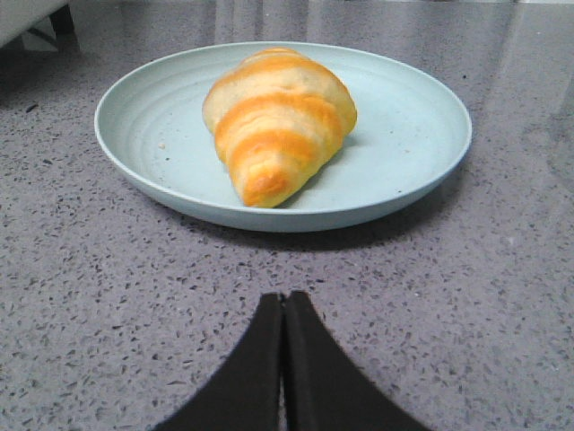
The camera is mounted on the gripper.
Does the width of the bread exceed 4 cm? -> Yes
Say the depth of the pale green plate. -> Roughly 25.4 cm
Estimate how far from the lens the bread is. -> Roughly 20.7 cm
